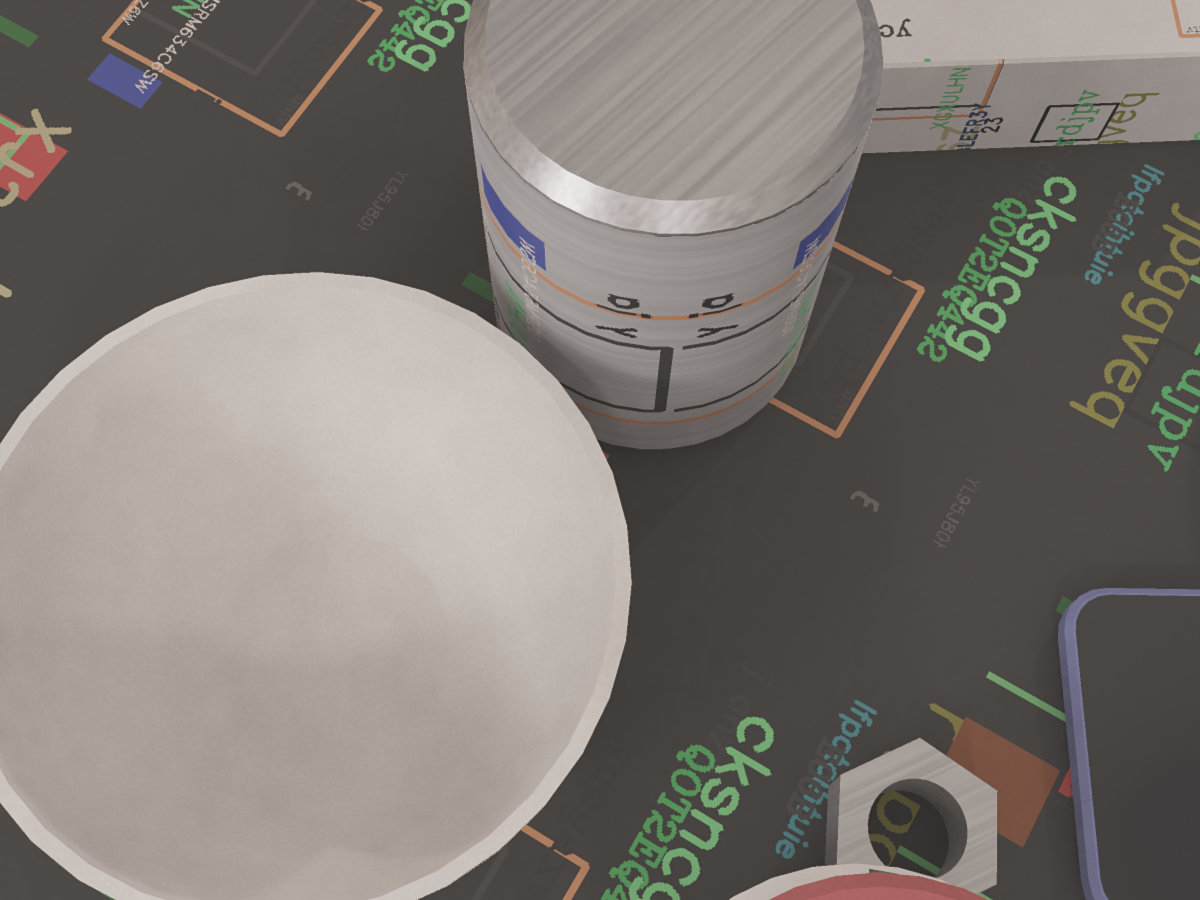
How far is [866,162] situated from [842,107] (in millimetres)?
127

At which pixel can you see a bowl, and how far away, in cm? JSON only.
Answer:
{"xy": [300, 596], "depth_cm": 33.5}

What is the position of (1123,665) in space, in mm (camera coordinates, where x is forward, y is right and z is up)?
(327, 113, -47)

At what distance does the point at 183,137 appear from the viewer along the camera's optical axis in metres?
0.382

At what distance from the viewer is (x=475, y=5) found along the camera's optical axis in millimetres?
268

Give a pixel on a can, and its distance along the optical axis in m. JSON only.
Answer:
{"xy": [666, 193], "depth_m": 0.251}

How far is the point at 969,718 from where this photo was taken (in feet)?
1.085

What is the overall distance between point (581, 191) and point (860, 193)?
14.4 cm

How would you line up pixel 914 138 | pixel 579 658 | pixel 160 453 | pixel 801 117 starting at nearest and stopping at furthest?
pixel 801 117, pixel 579 658, pixel 160 453, pixel 914 138

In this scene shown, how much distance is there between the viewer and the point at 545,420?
30.8cm

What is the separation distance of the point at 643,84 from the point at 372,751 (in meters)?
0.153

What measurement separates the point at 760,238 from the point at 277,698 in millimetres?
149

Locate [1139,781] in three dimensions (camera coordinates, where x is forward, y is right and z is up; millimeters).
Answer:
(318, 114, -70)

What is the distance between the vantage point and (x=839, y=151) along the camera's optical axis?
0.843ft

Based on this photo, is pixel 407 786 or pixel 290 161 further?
pixel 290 161

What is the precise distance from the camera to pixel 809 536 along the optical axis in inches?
13.60

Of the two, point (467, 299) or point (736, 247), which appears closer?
point (736, 247)

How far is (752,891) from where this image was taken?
8.60 inches

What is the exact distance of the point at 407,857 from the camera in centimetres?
29.5
